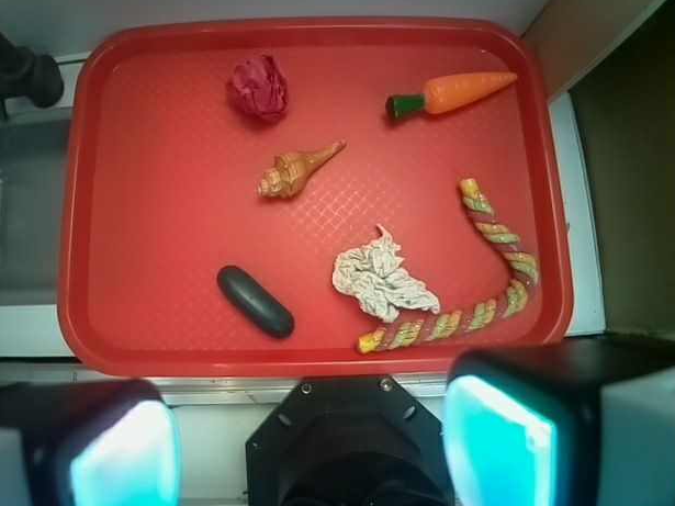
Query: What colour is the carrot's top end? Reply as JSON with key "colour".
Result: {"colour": "green"}
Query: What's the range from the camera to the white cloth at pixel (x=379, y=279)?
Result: About 27 centimetres.
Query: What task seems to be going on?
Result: A robot gripper seems to be getting ready to pick up one of the objects spread out on a tray.
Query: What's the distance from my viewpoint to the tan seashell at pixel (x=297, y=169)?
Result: About 28 centimetres.
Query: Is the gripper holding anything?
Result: No, it's empty.
